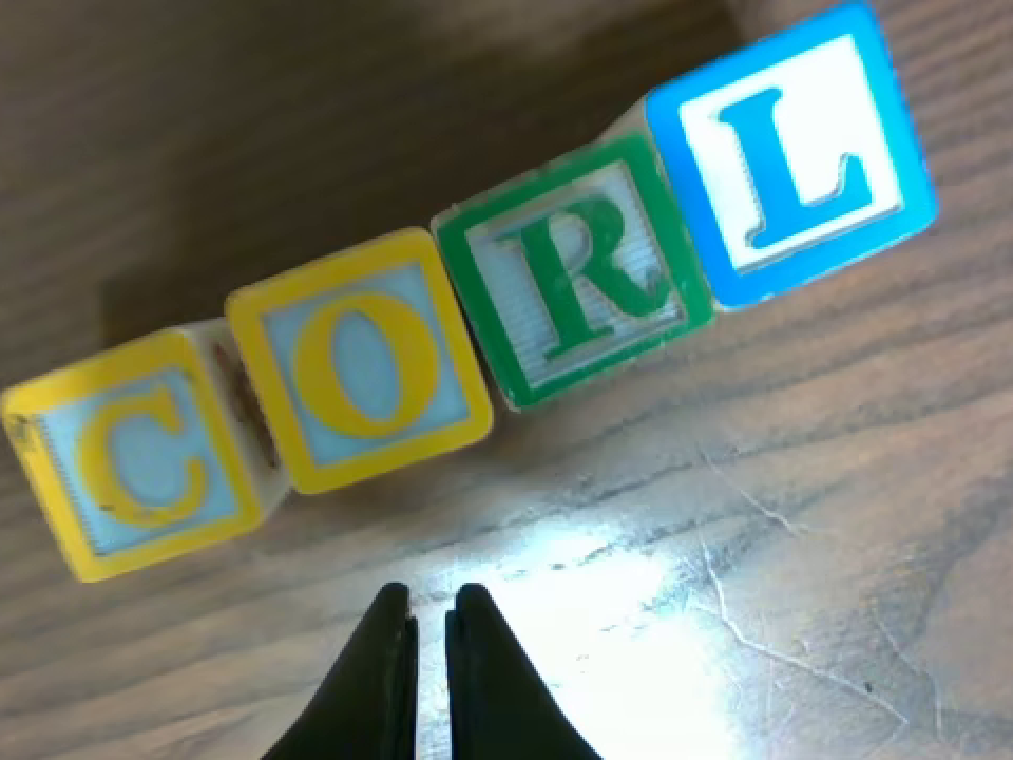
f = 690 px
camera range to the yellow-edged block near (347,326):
9.1 cm.
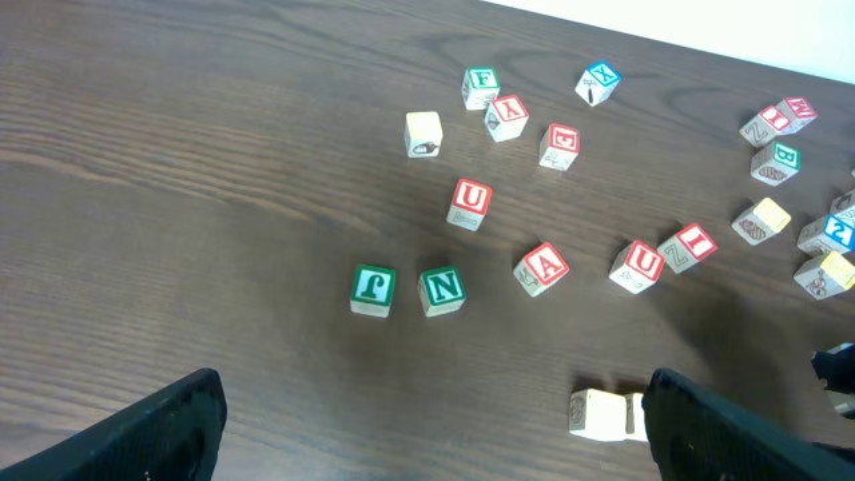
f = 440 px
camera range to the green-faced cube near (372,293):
32.8 cm.
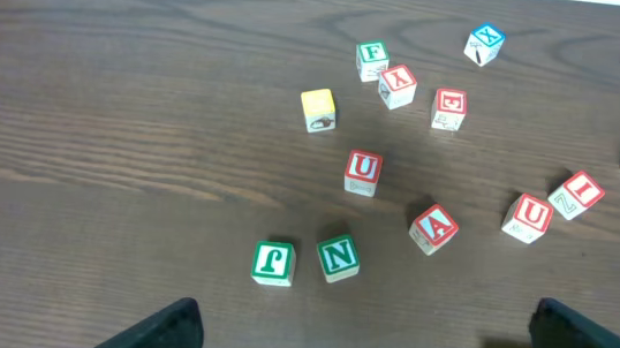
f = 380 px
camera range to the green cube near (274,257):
30.6 cm.
